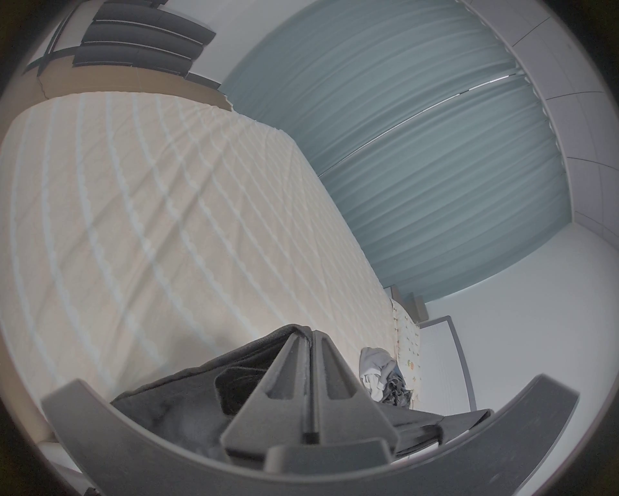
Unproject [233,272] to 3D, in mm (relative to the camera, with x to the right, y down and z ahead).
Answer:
(-154, 51, 327)

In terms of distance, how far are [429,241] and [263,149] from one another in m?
1.511

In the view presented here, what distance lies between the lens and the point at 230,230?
36.3 centimetres

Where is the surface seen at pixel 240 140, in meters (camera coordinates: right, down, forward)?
(-0.256, -0.408, 0.546)

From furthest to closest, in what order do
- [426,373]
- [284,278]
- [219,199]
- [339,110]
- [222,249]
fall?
[339,110], [426,373], [284,278], [219,199], [222,249]

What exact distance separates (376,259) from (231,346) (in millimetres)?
1556

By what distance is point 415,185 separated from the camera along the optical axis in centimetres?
119.7

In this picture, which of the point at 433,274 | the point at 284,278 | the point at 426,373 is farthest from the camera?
the point at 433,274

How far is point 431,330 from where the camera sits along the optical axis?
47.60 inches

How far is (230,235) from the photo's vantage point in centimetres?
35.5

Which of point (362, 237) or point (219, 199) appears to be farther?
point (362, 237)

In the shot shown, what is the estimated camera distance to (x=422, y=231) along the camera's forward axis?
4.316ft

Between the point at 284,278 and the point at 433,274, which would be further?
the point at 433,274

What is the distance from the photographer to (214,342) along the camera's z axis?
0.233 meters

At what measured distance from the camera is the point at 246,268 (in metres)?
0.357

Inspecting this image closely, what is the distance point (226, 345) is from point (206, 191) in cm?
32.8

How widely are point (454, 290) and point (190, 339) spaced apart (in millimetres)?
2135

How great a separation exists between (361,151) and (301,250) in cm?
114.7

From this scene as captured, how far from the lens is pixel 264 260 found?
16.27 inches

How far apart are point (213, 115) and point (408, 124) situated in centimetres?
135.4

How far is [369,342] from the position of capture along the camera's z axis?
26.96 inches

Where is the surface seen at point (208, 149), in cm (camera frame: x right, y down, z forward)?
(-28.4, -27.6, 39.1)

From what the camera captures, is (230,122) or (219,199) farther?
(230,122)
